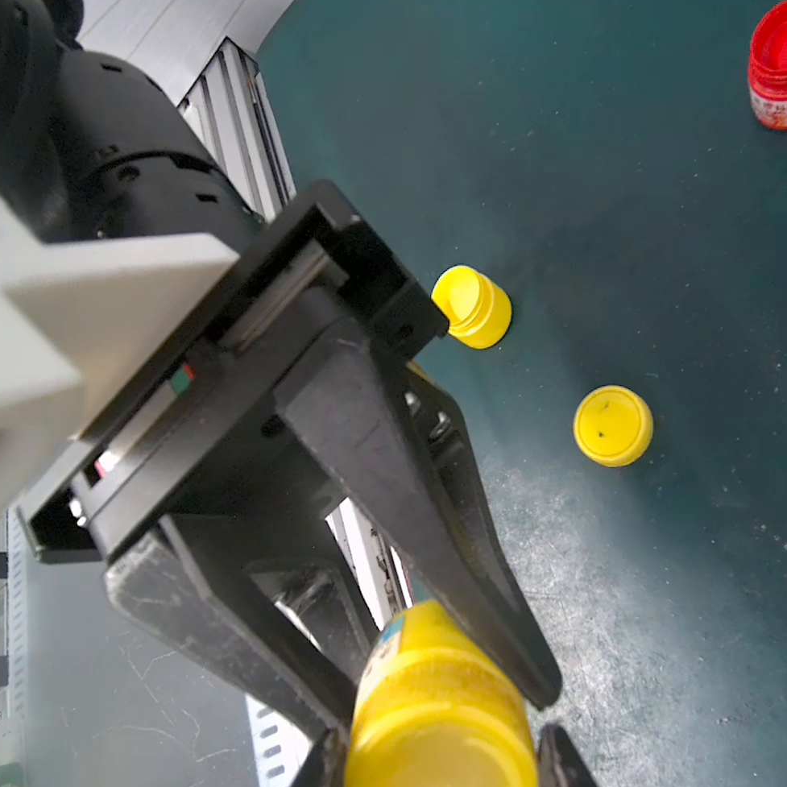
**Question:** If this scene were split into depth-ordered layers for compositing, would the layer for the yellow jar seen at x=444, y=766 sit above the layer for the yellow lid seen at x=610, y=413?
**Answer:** yes

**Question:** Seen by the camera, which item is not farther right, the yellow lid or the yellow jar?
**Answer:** the yellow jar

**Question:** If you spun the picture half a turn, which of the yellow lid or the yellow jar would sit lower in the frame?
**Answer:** the yellow lid

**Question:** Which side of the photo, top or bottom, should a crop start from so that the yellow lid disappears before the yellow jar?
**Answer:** top

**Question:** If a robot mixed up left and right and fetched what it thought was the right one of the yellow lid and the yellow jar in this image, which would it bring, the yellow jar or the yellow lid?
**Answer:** the yellow jar

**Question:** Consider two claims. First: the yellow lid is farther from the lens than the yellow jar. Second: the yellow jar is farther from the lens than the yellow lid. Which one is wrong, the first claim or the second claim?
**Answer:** the second claim

